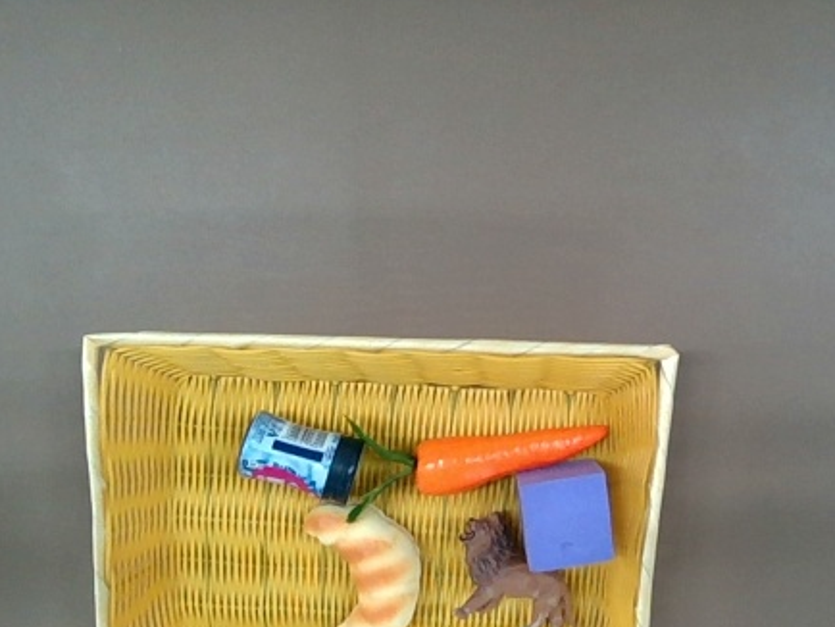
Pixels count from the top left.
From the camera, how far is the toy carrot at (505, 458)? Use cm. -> Approx. 53 centimetres
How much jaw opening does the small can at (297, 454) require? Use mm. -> Approx. 41 millimetres
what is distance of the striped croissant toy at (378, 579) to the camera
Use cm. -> Approx. 53 centimetres
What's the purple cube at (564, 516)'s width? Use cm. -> Approx. 6 centimetres
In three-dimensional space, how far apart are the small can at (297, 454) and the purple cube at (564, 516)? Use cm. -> Approx. 19 centimetres
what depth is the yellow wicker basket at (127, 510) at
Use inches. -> Approx. 21 inches
